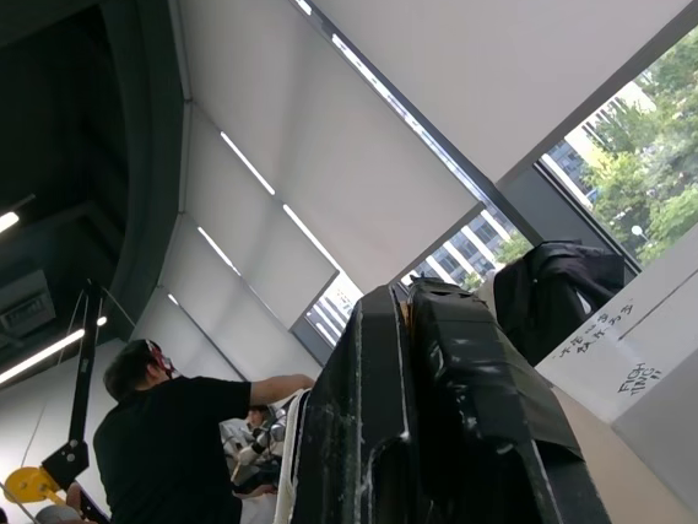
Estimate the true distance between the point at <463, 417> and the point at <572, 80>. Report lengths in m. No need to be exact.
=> 1.22 m
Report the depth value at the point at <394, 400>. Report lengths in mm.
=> 61 mm
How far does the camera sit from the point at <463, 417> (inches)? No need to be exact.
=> 2 in
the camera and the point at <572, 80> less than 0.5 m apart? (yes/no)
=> no
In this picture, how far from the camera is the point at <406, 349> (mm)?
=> 71 mm
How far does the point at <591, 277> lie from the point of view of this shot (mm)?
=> 882 mm
